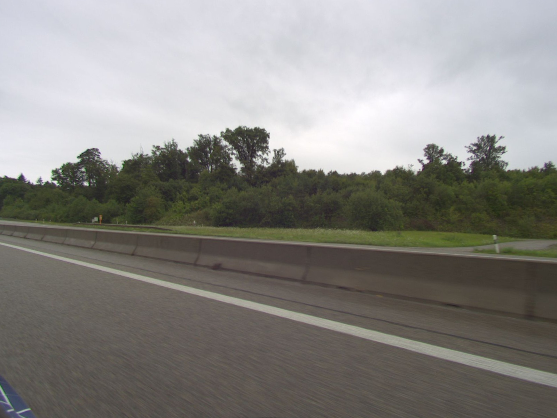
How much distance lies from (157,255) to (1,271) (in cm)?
421

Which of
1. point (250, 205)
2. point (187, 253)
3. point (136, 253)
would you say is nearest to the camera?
point (187, 253)

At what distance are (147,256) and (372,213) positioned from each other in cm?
4272

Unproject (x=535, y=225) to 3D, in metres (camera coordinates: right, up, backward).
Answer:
(58.42, -3.68, -80.29)

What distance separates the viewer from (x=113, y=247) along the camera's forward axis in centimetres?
1414

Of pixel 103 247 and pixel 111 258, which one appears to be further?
pixel 103 247

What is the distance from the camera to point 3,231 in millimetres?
28883

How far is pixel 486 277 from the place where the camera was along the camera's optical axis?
5.48 meters

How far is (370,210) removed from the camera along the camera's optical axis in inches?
2005

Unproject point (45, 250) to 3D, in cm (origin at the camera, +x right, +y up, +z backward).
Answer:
(-1030, -177, -1515)

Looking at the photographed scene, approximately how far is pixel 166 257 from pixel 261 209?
67847 millimetres

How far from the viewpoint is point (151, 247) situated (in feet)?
39.8

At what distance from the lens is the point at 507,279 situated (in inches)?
208

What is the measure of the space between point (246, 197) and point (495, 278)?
7456 cm

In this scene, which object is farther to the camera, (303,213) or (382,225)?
(303,213)

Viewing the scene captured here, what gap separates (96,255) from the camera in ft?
42.3

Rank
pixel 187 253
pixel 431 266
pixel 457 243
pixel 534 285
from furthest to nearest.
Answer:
pixel 457 243 > pixel 187 253 > pixel 431 266 > pixel 534 285

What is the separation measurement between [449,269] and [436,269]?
0.22 m

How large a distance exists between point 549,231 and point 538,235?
321 cm

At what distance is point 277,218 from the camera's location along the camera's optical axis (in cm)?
7857

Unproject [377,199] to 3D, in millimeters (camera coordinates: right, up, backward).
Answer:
(14773, 1313, -51988)

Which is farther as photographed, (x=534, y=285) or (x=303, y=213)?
(x=303, y=213)

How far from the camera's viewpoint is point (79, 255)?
13.3 metres
